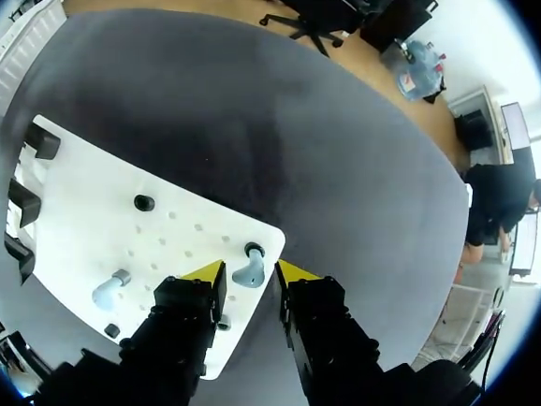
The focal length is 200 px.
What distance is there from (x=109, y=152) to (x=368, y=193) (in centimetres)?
22.6

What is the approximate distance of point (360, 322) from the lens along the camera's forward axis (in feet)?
0.54

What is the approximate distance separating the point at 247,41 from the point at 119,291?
0.25 m

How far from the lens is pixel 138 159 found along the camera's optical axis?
0.12 metres

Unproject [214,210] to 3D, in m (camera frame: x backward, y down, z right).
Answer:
(-0.129, 0.006, -0.037)

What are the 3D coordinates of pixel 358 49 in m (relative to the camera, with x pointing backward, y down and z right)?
(-1.131, -1.230, 0.747)

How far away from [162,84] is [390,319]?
34.3 cm

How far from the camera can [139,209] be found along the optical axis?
10.8cm

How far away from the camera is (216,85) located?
137mm

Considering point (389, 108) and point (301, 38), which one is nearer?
point (389, 108)

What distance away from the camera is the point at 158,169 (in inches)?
4.93

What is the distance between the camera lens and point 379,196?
0.560ft

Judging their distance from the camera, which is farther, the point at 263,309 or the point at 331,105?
the point at 331,105

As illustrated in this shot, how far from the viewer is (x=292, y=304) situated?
0.08m

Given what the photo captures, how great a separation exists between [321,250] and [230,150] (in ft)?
0.34

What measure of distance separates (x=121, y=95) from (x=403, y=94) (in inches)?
72.36

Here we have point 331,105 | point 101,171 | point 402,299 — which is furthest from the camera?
point 402,299

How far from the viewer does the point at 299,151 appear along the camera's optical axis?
15.2cm

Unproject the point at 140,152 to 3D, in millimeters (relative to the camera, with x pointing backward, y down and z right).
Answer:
(-122, -37, -96)

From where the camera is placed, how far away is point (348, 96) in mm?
168

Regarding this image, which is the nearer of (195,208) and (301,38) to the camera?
(195,208)

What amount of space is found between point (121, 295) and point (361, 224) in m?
0.21

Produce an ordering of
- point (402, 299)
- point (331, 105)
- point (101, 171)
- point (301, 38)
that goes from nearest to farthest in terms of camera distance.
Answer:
1. point (101, 171)
2. point (331, 105)
3. point (402, 299)
4. point (301, 38)
